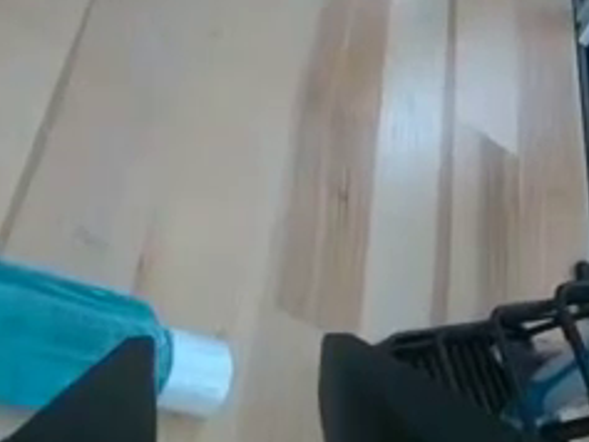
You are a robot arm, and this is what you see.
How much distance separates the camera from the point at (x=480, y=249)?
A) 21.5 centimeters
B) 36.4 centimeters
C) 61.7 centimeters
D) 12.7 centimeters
B
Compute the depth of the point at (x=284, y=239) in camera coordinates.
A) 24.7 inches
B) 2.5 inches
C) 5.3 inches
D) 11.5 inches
D
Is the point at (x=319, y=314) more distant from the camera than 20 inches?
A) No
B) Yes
A
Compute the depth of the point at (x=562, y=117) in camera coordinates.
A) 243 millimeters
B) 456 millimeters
B
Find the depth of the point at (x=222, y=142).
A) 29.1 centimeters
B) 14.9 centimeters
A
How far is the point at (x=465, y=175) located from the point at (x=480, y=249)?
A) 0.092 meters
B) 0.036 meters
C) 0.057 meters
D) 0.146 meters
B
